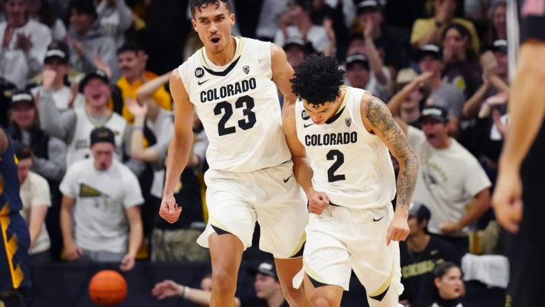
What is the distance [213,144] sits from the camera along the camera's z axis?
11.3 metres

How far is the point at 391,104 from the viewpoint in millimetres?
17605

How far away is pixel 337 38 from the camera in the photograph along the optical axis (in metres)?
21.5

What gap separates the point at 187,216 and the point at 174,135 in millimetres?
5344

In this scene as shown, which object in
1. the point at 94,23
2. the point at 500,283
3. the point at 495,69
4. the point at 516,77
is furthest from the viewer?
the point at 94,23

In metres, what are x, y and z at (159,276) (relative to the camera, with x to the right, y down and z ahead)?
(-1.16, 1.26, 16.23)

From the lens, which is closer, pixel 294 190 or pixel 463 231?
pixel 294 190

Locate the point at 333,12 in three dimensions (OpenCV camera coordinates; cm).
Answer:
(83, -192, 2148)

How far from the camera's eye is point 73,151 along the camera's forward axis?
1831 centimetres

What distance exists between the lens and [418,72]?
64.8ft

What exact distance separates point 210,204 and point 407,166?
1.48 metres

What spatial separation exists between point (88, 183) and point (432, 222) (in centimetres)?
376

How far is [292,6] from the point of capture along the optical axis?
21.0 meters

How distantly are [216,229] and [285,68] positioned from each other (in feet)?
4.38

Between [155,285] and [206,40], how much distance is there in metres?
5.63

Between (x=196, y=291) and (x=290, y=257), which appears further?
(x=196, y=291)

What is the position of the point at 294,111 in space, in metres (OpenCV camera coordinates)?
(0.16, -0.29, 11.11)

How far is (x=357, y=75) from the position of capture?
18953 mm

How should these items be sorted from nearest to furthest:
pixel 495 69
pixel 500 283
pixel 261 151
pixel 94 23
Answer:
pixel 261 151
pixel 500 283
pixel 495 69
pixel 94 23

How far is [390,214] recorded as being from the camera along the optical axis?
1098 cm

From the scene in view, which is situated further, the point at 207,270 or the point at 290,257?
the point at 207,270

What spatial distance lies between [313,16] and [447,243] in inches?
253

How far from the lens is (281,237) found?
11.4 meters
